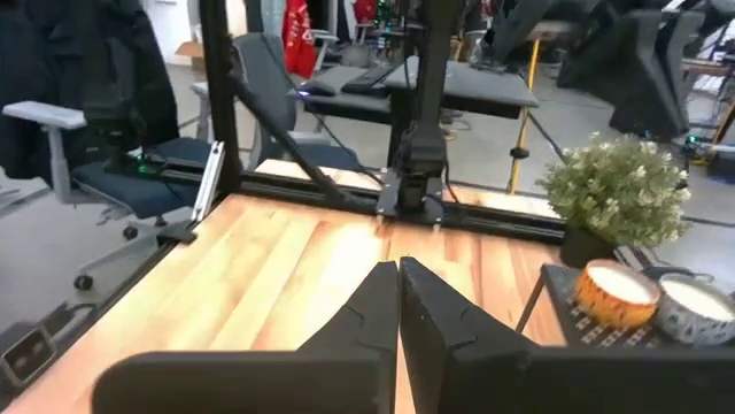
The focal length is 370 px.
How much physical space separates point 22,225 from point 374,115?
202.2 centimetres

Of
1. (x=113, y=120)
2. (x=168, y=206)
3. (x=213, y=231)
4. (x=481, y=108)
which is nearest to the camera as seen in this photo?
(x=213, y=231)

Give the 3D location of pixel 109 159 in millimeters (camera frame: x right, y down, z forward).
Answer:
(-525, -103, 762)

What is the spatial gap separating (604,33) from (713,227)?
3278 mm

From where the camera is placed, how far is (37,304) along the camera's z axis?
151.0cm

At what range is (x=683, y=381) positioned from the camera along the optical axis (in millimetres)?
35

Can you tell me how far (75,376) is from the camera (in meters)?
0.39

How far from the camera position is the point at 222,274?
545mm

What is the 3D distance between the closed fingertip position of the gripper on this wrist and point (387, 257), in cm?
51.1

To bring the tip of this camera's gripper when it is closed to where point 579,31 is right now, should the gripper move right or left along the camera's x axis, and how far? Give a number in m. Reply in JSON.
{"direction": "right", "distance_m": 0.133}

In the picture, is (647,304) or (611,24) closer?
(611,24)

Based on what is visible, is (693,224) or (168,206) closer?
(168,206)

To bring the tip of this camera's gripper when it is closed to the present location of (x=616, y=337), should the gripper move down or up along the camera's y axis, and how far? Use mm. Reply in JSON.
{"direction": "down", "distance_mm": 92}

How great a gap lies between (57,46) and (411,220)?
1.40 metres

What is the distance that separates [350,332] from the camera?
0.204 feet

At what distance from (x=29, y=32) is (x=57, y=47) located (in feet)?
0.25

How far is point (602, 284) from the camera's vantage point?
1.064ft

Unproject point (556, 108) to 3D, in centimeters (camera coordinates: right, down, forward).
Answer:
(266.7, -139.3, 512.7)

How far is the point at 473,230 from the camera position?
703 millimetres

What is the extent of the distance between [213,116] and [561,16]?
23.13 inches

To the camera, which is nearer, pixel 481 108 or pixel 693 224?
pixel 481 108

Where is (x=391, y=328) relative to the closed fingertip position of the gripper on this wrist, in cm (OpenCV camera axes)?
(-0.6, 0.2, -4.5)

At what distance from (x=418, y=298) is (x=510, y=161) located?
3.55 m

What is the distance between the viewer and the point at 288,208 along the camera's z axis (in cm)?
72.0

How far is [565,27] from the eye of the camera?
0.794 ft

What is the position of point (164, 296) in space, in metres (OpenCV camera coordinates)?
(-0.269, 0.117, 0.500)

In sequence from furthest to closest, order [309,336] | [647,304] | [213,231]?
[213,231] → [309,336] → [647,304]
